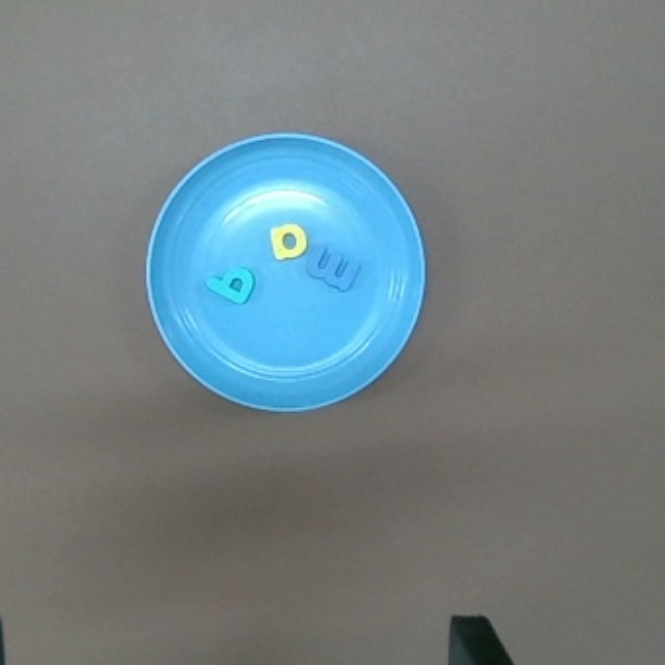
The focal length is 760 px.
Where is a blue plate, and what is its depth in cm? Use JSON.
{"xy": [285, 270], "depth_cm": 55.4}
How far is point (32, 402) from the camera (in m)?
0.58
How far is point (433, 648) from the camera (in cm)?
61.3
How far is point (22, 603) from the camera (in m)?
0.60
